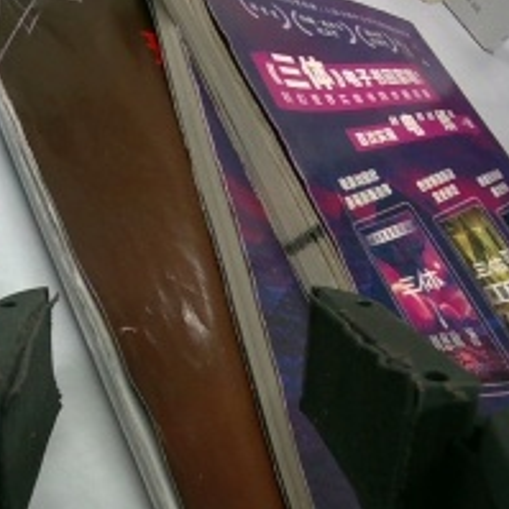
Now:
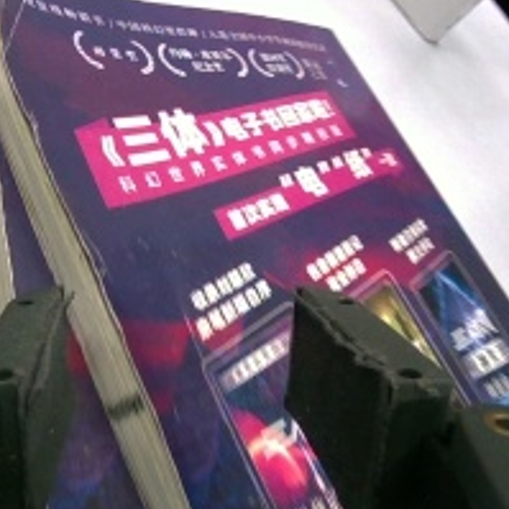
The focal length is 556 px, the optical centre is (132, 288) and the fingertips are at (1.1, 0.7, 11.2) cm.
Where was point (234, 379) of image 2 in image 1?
[374, 240]
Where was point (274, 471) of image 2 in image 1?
[410, 306]
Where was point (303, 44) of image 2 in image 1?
[393, 29]
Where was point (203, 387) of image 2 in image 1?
[355, 238]
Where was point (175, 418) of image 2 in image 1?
[342, 248]
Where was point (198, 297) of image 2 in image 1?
[343, 182]
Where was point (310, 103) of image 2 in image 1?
[405, 71]
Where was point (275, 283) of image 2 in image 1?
[394, 187]
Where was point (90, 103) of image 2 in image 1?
[254, 39]
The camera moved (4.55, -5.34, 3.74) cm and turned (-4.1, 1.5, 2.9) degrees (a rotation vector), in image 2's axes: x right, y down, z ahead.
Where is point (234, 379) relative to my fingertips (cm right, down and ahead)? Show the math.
In image 1: (374, 240)
Lens distortion: small
With the camera's turn undone = (374, 240) rotated by (4.1, -1.5, -2.9) degrees = (355, 189)
Shift in y = 189 − 379 = -190 px
Pixels from centre = 189 − 288 = -99 px
Depth = (focal length × move down − pixels from centre × move ahead) ÷ shift = (556 × (-5.34) − (-99) × 3.74) ÷ (-190) = (-2969.04 − (-370.26)) ÷ (-190) = -2598.78 ÷ (-190) = 13.7 cm
Right of the camera = (x − centre x) × depth ÷ focal length = (234 − 132) × 13.7 ÷ 556 = 2.5 cm
Down from the camera = (y − centre y) × depth ÷ focal length = (379 − 288) × 13.7 ÷ 556 = 2.2 cm
From the fingertips = (right, down, depth) − fingertips = (2.5, 2.2, 13.7) − (1.1, 0.7, 11.2) = (1.4, 1.5, 2.5) cm
Between the fingers? no
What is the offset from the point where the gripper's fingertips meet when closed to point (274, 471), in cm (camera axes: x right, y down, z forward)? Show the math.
In image 1: (410, 306)
Lens distortion: small
With the camera's turn undone = (410, 306) rotated by (4.1, -1.5, -2.9) degrees = (392, 253)
Shift in y = 253 − 471 = -218 px
Pixels from centre = 253 − 288 = -35 px
Depth = (focal length × move down − pixels from centre × move ahead) ÷ shift = (556 × (-5.34) − (-35) × 3.74) ÷ (-218) = (-2969.04 − (-130.9)) ÷ (-218) = -2838.14 ÷ (-218) = 13.0 cm
Right of the camera = (x − centre x) × depth ÷ focal length = (274 − 132) × 13.0 ÷ 556 = 3.3 cm
Down from the camera = (y − centre y) × depth ÷ focal length = (471 − 288) × 13.0 ÷ 556 = 4.3 cm
From the fingertips = (right, down, depth) − fingertips = (3.3, 4.3, 13.0) − (1.1, 0.7, 11.2) = (2.2, 3.6, 1.8) cm
Between the fingers? no
